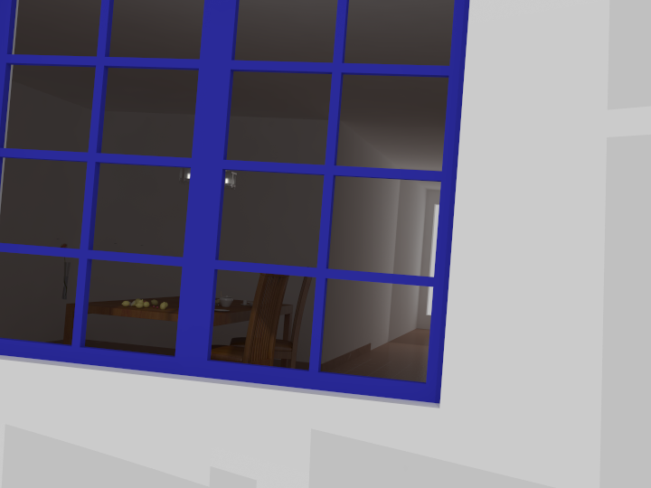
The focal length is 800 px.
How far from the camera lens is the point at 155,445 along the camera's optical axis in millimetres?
2643

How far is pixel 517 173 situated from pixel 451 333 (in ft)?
1.71

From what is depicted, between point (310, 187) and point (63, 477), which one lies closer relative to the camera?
point (63, 477)

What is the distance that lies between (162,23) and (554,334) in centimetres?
354

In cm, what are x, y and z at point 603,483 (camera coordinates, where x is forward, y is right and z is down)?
(229, 81, 70)

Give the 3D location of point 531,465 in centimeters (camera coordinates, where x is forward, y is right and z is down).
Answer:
(234, 61, 66)

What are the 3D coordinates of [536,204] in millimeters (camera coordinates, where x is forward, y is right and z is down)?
(2363, 631, -117)

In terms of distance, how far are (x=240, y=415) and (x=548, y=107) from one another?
1.35 meters

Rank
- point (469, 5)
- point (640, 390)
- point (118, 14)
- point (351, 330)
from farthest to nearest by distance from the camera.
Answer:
point (351, 330)
point (118, 14)
point (469, 5)
point (640, 390)

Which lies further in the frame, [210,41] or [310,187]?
[310,187]

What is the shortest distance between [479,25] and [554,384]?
1106mm

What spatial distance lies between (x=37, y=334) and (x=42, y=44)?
322 centimetres

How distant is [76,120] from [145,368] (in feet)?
20.1

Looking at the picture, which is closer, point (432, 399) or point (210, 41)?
point (432, 399)

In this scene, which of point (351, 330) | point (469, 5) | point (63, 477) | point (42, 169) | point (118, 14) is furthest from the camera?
point (351, 330)

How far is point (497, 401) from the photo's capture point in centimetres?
237

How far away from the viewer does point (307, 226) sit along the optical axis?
313 inches

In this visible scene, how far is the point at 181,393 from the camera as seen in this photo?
2627 millimetres

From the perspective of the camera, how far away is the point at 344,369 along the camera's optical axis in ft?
27.3

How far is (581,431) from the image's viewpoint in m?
2.31

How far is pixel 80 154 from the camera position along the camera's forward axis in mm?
2841

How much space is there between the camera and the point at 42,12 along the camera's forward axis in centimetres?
498

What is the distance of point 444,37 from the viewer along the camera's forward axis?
15.5ft
